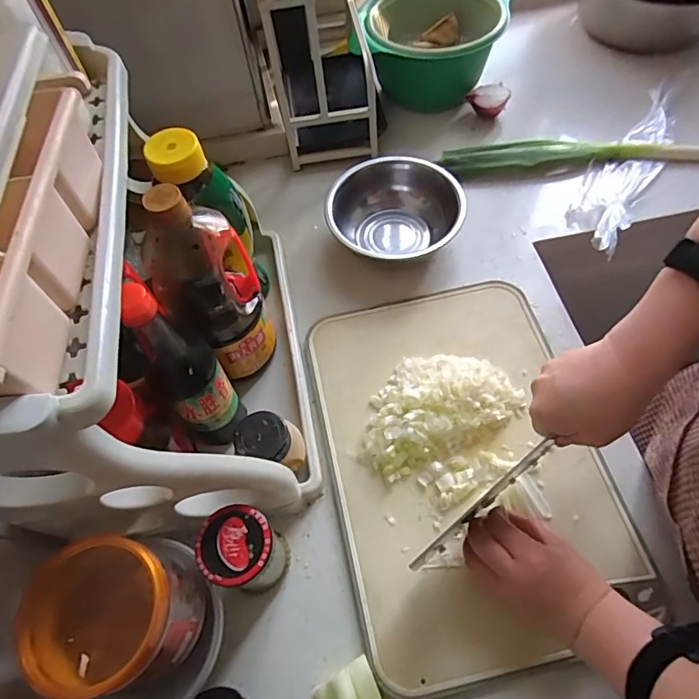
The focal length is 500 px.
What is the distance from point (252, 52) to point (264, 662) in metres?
0.761

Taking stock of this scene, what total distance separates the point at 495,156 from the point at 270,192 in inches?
13.62

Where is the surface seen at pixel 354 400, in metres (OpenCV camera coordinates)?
(0.006, 0.060, 0.588)

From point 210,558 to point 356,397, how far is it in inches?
9.64

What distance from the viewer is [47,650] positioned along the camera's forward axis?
347mm

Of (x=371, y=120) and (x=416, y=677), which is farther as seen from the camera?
(x=371, y=120)

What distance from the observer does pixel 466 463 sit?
0.540 meters

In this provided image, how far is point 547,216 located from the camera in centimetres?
72.4

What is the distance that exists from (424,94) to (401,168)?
343mm

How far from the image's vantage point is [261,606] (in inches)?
19.17

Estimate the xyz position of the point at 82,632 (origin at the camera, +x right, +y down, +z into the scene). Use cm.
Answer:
(-19.6, 20.8, 36.6)

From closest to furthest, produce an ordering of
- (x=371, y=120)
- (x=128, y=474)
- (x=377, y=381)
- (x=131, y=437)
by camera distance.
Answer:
(x=128, y=474) < (x=131, y=437) < (x=377, y=381) < (x=371, y=120)

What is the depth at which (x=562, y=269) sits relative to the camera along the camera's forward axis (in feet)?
2.639

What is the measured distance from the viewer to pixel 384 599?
1.564ft

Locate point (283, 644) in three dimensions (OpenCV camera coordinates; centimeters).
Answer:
(-6.3, 27.9, 47.4)

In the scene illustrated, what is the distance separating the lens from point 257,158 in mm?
814

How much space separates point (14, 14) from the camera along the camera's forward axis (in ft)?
1.089

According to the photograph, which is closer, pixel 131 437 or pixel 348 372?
pixel 131 437

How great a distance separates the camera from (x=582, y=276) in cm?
81.7

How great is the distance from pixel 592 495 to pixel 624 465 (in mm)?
58

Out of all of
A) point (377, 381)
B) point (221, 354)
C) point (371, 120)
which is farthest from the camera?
point (371, 120)

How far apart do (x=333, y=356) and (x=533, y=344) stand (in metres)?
0.245
